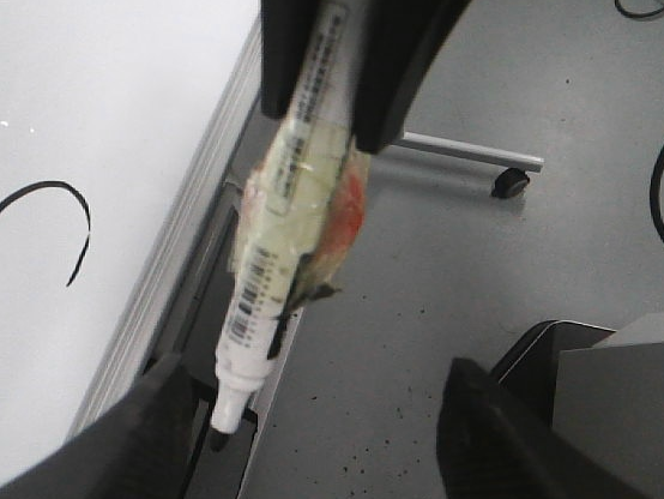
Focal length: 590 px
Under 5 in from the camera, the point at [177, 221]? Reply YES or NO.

NO

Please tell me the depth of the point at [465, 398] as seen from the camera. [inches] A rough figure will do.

4 in

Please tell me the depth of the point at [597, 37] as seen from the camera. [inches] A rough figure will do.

52 in

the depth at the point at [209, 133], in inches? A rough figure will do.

12 in

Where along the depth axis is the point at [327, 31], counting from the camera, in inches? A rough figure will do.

4 in

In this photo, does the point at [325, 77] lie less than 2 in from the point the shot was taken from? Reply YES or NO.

NO

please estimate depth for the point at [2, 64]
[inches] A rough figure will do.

10 in

